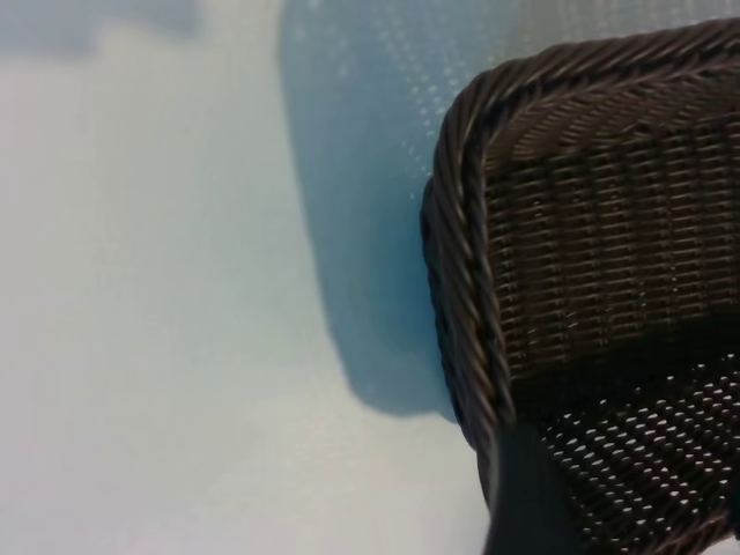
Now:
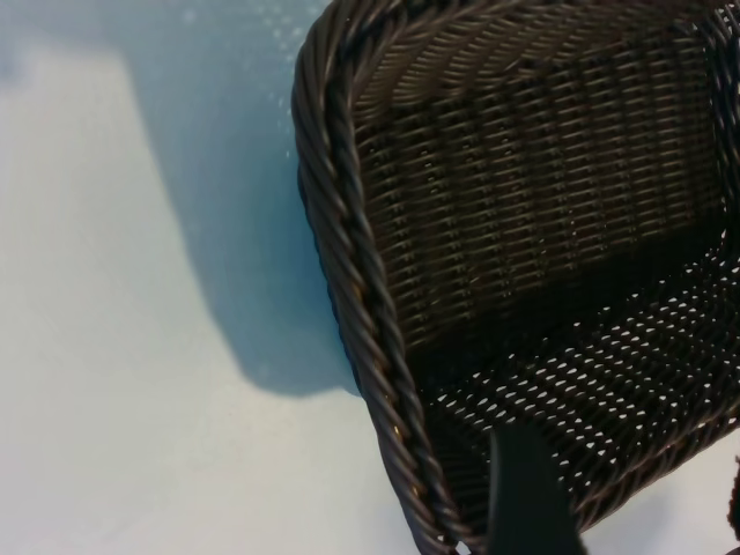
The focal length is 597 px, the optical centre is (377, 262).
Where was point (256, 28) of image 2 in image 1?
[397, 84]
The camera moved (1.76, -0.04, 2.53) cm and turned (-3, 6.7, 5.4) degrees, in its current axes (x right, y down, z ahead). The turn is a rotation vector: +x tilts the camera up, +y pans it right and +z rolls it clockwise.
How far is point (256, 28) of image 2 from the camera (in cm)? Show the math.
In image 1: (397, 84)
Lens distortion: small
Corrected for the turn = (397, 84) rotated by (3, -6.7, -5.4) degrees = (308, 51)
Shift in x = 308 - 256 = 52 px
Pixels from centre = 308 - 377 = -69 px
Depth = (focal length * move right - pixels from centre * move ahead) / shift = (597 * 1.76 - (-69) * 2.53) / 52 = (1050.72 - (-174.57)) / 52 = 1225.29 / 52 = 23.6 cm
